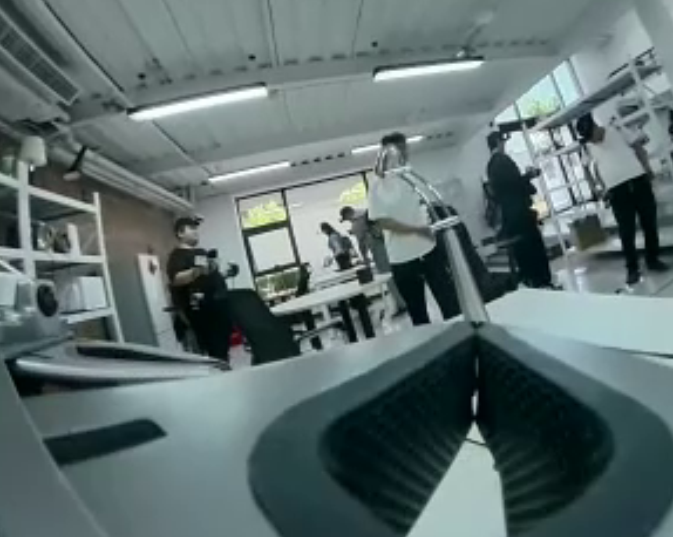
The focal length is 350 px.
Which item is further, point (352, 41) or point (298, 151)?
point (298, 151)

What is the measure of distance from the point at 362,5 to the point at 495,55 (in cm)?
179.6

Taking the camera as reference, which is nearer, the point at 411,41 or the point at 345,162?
the point at 411,41

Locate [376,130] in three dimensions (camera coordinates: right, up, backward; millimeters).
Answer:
(484, 1907, -4765)

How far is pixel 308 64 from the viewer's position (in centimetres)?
317.7

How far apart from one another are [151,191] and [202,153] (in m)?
0.88

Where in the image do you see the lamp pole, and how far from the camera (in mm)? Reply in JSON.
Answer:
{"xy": [465, 280], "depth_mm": 563}

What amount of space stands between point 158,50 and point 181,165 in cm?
253.8

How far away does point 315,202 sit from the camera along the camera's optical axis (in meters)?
5.26

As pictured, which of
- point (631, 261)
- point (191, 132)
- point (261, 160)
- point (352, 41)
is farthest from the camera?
point (261, 160)

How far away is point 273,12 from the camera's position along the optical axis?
2379 mm

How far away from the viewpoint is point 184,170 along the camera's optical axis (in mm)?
5380

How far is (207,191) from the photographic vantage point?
5527 mm

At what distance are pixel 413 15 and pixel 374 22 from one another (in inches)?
14.44

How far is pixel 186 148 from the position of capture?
16.272ft

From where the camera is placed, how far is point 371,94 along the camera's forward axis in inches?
160.82

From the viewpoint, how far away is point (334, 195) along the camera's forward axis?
522.6 centimetres

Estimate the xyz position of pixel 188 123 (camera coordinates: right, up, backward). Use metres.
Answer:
(-1.845, 1.591, -4.161)
